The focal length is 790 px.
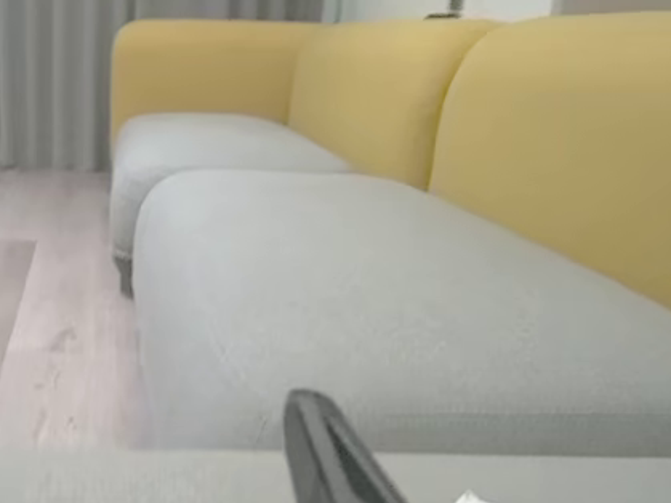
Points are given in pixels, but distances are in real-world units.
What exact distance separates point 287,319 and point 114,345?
0.910 meters

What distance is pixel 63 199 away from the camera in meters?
2.951

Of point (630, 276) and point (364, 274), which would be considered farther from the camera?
point (630, 276)

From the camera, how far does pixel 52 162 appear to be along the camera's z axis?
3621mm

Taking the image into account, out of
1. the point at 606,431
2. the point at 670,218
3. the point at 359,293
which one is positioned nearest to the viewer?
the point at 606,431

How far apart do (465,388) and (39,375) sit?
96.1 centimetres

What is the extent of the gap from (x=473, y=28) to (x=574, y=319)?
1139mm

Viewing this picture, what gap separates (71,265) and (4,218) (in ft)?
2.017

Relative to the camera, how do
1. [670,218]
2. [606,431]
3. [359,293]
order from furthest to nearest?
[670,218] > [359,293] > [606,431]

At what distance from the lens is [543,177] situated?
1388mm

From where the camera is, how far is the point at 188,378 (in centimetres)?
78.5

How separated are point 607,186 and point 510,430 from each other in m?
0.637

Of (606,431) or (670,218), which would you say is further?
(670,218)

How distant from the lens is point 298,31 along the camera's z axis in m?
3.001

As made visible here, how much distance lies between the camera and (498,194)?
1.519 metres

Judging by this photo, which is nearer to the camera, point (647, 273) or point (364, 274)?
point (364, 274)

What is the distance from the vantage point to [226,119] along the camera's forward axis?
258.8cm

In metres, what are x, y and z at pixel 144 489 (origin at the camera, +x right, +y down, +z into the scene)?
(-0.103, 0.131, 0.413)

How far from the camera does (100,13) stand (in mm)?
3548

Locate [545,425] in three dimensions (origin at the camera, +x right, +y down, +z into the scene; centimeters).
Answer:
(16.8, 14.5, 69.2)

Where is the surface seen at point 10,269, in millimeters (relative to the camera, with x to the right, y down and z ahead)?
(-871, 36, 2011)

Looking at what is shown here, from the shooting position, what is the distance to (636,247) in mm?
1151

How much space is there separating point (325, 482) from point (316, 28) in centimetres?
302.2
